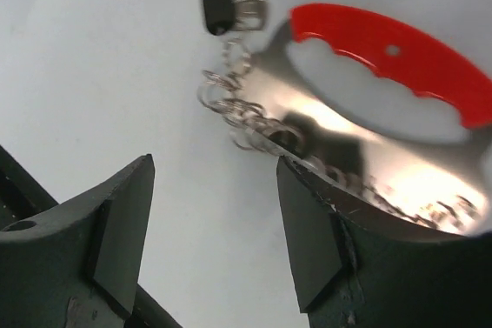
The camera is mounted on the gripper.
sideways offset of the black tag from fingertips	Right 0.2 centimeters
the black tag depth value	21.2 centimeters
